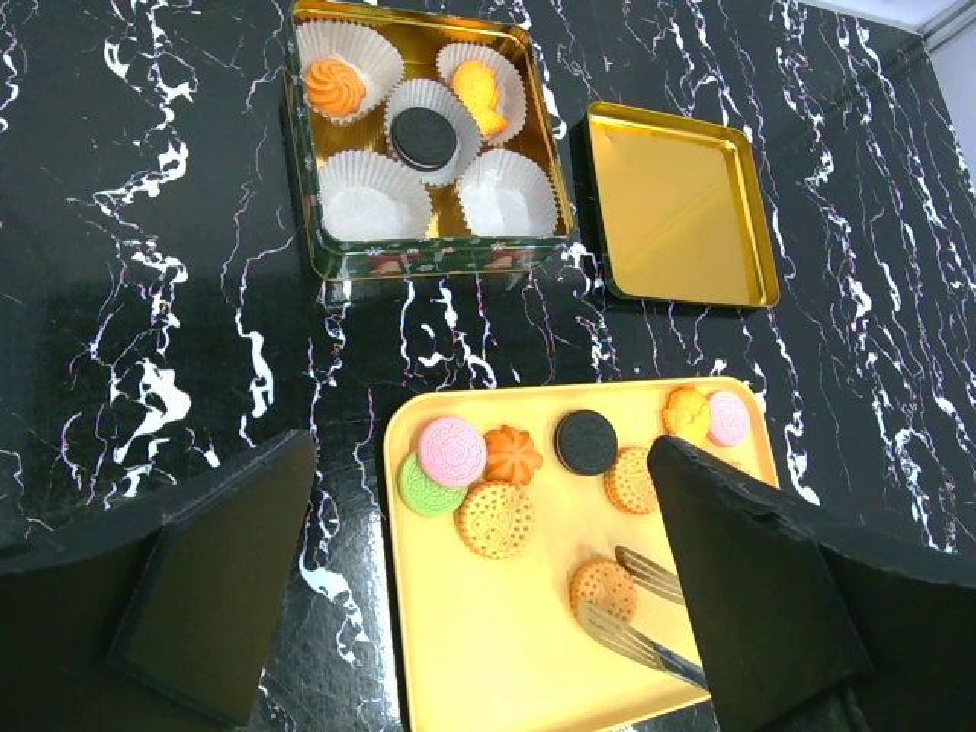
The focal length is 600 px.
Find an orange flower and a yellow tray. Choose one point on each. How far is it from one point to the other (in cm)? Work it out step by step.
Orange flower: at (516, 456), depth ~ 38.8 cm
Yellow tray: at (488, 654), depth ~ 36.2 cm
Gap in the image plane ~ 11.9 cm
Depth gap = 38.8 - 36.2 = 2.6 cm
Straight-line distance = sqrt(gap in the image plane**2 + depth gap**2) = sqrt(11.9**2 + 2.6**2) = 12.2 cm
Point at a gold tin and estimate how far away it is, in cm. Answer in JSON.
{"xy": [429, 263], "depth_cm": 38.8}
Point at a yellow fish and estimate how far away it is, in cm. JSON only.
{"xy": [683, 409], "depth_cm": 44.4}
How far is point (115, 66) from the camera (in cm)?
36.8
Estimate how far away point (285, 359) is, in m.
0.364
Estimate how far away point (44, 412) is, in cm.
31.1
